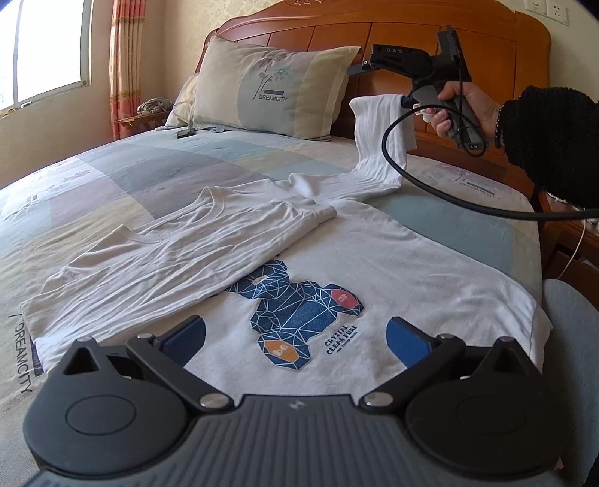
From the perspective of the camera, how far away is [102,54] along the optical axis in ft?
4.537

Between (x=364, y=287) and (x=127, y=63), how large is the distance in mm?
2399

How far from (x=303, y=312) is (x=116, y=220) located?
337 millimetres

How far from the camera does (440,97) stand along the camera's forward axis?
317 mm

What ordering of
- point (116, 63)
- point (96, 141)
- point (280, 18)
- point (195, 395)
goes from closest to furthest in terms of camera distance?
point (195, 395)
point (280, 18)
point (116, 63)
point (96, 141)

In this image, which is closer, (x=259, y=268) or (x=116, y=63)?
(x=259, y=268)

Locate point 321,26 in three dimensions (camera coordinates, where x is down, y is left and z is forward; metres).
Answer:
(-0.905, -0.099, 0.844)

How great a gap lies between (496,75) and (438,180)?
0.436 metres

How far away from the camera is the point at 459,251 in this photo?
330mm

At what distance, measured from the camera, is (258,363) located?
19.2 centimetres

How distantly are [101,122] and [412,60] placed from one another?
235.2 centimetres

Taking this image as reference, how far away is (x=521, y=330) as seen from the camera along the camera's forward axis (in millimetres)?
205

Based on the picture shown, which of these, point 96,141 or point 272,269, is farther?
point 96,141

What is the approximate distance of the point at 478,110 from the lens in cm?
29.4

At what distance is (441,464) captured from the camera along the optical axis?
38 mm

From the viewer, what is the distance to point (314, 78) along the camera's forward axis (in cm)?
73.9

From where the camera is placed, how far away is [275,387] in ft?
0.575

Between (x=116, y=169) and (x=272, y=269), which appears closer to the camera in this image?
(x=272, y=269)

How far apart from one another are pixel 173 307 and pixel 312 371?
13.2cm

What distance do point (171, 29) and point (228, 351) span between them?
2.571m

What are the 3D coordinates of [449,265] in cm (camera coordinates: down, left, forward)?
(1.4, -18.3, 30.0)

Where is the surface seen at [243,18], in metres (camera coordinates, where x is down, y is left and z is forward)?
(-1.262, 0.284, 1.091)

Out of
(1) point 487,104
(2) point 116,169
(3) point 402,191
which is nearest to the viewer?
(1) point 487,104
